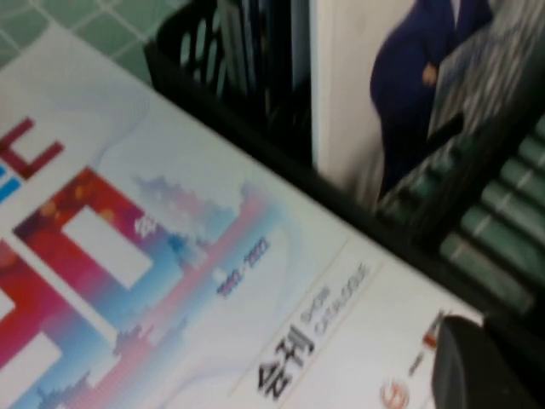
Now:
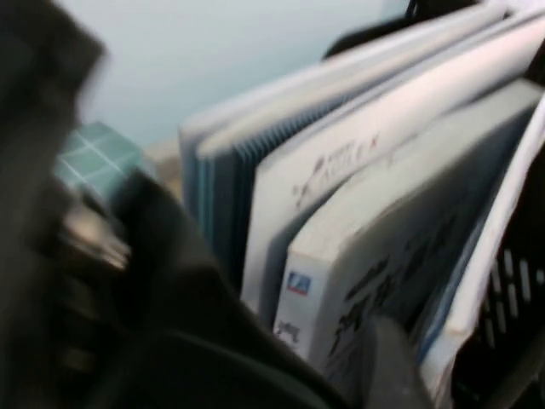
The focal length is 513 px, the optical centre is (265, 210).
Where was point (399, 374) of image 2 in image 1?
on the gripper
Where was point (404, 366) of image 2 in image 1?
on the gripper
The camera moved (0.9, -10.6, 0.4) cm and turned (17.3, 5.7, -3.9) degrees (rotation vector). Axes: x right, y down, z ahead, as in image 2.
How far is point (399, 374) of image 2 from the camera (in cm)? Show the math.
Match in image 1: it moves with the camera, so can't triangulate
Estimated depth ≈ 8.7 cm
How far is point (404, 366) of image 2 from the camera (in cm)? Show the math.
Match in image 1: it moves with the camera, so can't triangulate
Estimated depth ≈ 9.0 cm
